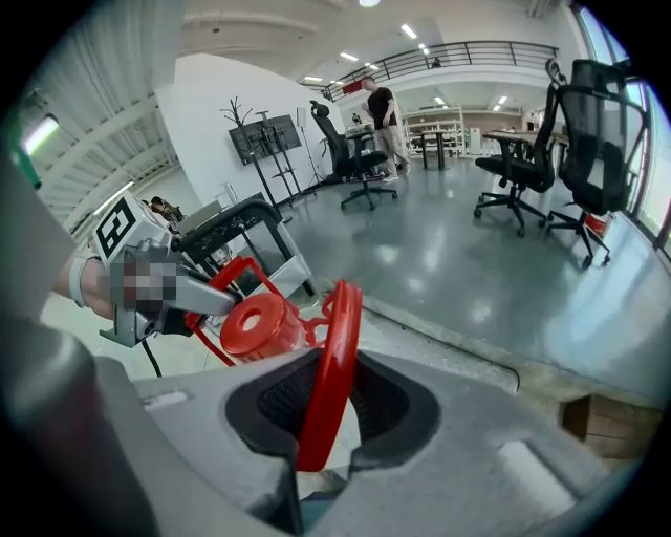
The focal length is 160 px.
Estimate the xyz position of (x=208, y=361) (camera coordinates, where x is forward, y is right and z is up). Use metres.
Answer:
(0.982, -1.086, -0.751)

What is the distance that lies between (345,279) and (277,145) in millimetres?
2862

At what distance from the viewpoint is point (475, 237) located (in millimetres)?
835

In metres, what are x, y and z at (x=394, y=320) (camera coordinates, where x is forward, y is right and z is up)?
(0.712, 0.264, -0.236)

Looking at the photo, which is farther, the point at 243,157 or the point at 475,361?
the point at 243,157

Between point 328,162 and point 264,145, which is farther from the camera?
point 328,162

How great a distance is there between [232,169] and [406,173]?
3067 millimetres

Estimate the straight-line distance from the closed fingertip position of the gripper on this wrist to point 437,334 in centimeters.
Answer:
65.4

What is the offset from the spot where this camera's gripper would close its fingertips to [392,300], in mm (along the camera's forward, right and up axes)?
(589, 251, -82)

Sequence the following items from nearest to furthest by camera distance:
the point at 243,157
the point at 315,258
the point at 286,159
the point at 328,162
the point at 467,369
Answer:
the point at 467,369
the point at 315,258
the point at 243,157
the point at 286,159
the point at 328,162

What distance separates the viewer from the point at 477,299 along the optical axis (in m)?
0.554

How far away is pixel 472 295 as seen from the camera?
576 mm

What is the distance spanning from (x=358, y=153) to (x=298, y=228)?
38.81 inches

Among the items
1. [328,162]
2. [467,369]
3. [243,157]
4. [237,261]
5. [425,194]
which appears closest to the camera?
[237,261]

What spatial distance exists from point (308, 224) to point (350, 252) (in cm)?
85.8

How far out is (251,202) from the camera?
0.539 meters

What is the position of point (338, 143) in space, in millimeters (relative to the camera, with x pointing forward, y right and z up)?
(1316, -10, 1261)

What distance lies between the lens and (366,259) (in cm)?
96.9

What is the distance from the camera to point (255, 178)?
7.773ft

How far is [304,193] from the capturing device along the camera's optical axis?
3137mm

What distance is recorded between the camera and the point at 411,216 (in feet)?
4.075

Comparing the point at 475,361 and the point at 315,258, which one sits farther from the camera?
the point at 315,258

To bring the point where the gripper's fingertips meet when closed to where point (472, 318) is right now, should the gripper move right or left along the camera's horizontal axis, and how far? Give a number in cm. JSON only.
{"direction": "right", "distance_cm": 53.6}

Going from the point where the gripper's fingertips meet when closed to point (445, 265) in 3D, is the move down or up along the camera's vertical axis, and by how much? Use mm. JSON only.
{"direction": "up", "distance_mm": 79}

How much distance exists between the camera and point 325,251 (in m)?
1.178

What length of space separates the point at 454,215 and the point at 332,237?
1034mm

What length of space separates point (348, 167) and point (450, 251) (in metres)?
1.214
